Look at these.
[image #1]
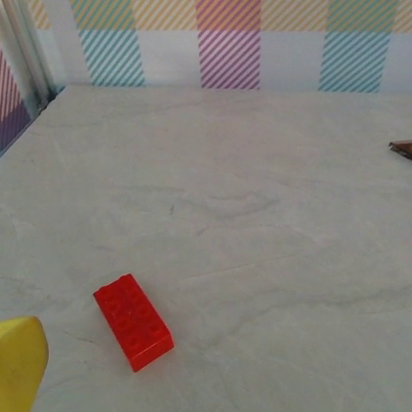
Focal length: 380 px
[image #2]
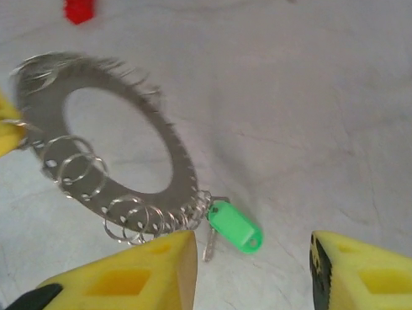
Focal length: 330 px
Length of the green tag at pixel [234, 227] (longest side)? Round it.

5 centimetres

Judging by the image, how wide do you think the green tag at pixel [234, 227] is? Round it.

2 centimetres

